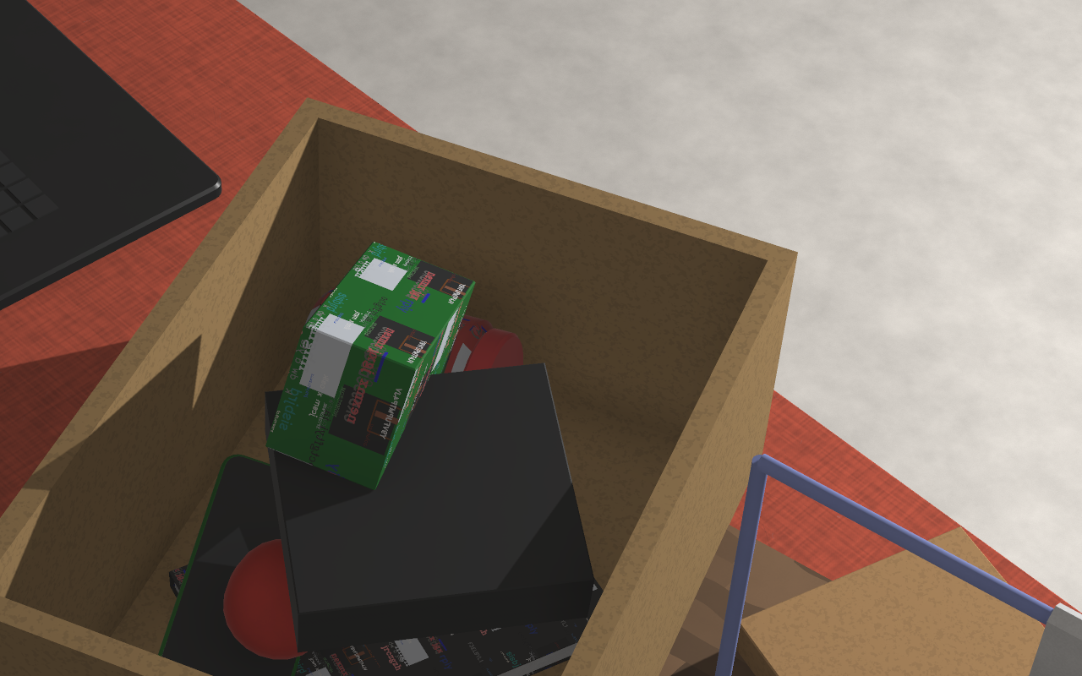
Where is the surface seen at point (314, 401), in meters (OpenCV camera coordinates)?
(-0.115, 0.032, 1.290)

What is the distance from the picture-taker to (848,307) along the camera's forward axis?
2.57 m

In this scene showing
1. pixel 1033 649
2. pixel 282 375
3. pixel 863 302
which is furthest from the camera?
pixel 863 302

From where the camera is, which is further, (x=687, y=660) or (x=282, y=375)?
(x=282, y=375)

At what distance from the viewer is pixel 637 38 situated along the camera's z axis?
9.322 ft

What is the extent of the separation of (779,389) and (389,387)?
4.089ft

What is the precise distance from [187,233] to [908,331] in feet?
3.61

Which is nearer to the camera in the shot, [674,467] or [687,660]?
[674,467]

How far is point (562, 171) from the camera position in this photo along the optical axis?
2684 mm

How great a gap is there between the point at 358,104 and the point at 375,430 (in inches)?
18.91

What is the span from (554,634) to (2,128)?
54.2 cm

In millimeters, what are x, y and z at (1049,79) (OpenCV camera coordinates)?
(568, -289, 2830)

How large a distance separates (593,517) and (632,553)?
0.23 m

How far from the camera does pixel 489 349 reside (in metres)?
1.45

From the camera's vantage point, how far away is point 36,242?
1598mm

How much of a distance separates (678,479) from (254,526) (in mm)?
253

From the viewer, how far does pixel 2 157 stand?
1.65m

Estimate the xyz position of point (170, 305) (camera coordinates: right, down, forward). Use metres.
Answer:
(-0.197, -0.017, 1.348)

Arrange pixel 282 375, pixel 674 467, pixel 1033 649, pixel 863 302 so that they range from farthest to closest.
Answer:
pixel 863 302
pixel 282 375
pixel 1033 649
pixel 674 467

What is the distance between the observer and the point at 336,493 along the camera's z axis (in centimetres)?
130.0

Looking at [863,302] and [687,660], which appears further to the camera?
[863,302]

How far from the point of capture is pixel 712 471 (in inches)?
53.31

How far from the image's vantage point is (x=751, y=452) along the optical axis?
1475 mm
